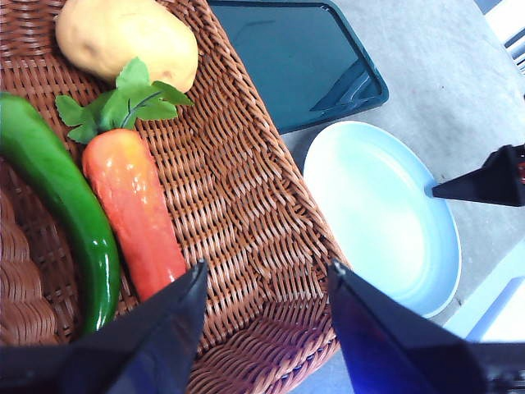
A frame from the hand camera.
Query: Which is closer to the tips of the gripper's fingers, the yellow-brown potato or the plate at pixel (369, 184)?
Result: The yellow-brown potato.
Query: Tell me, which is farther from the gripper's fingertips: the green pepper or the carrot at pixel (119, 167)?
Result: The green pepper.
Query: To get to the green pepper in this view, which way must the wicker basket at pixel (243, 209) slide, left or right?
Result: Left.
Query: For reaching the wicker basket at pixel (243, 209), does the green pepper go up or down in the picture?
Result: Down.
